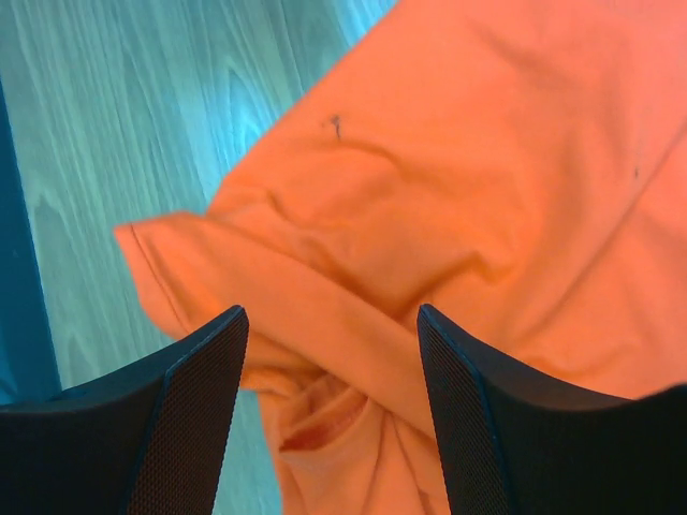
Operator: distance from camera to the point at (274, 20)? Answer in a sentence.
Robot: It's 29.1 cm away.
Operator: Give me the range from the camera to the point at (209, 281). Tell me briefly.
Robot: Approximately 24.1 cm.
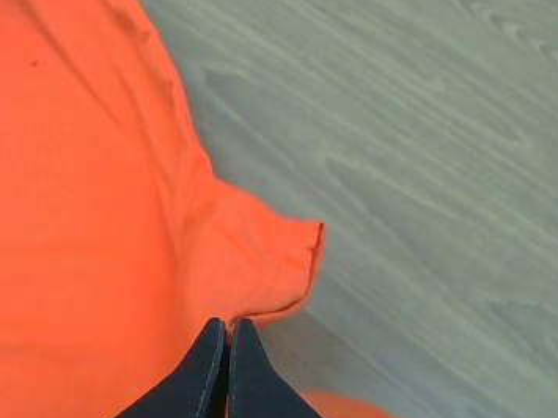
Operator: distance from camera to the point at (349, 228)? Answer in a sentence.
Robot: It's 38.9 cm away.
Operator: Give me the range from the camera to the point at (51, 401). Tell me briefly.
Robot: Approximately 33.5 cm.
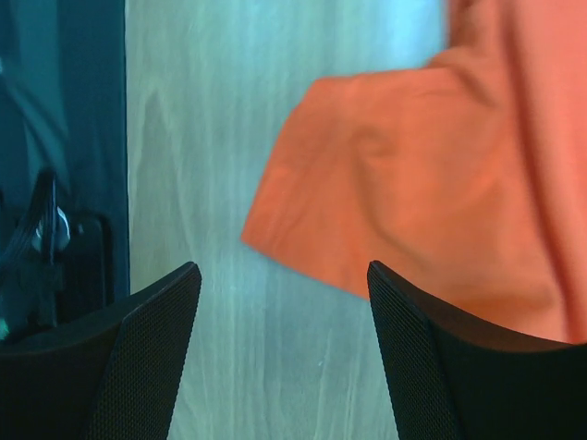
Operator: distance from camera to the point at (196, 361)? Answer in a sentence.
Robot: It's 23.5 cm away.
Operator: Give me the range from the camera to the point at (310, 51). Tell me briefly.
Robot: Approximately 19.0 cm.
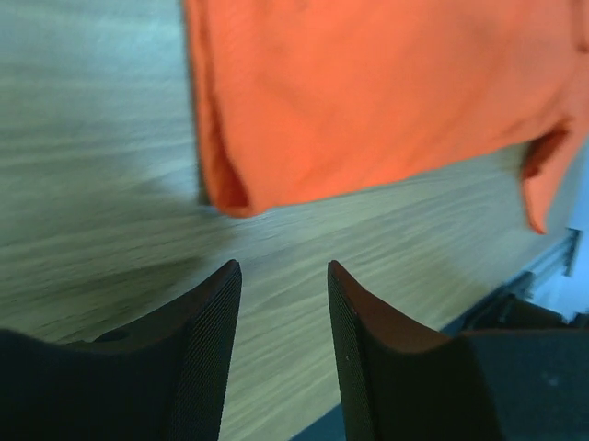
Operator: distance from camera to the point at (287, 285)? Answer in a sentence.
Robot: It's 19.1 cm away.
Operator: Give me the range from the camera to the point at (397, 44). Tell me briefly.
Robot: Approximately 19.5 cm.
